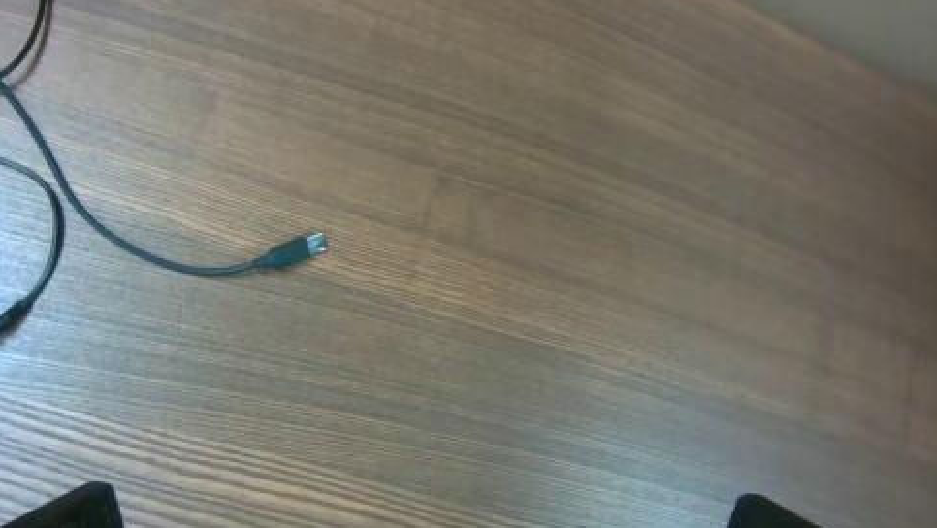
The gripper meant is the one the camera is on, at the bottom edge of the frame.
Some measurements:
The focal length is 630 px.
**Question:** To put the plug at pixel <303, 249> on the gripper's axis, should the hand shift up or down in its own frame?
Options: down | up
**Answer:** down

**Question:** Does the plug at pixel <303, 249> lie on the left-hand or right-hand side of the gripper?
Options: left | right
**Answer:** left

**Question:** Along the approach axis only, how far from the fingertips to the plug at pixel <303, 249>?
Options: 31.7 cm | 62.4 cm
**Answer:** 31.7 cm

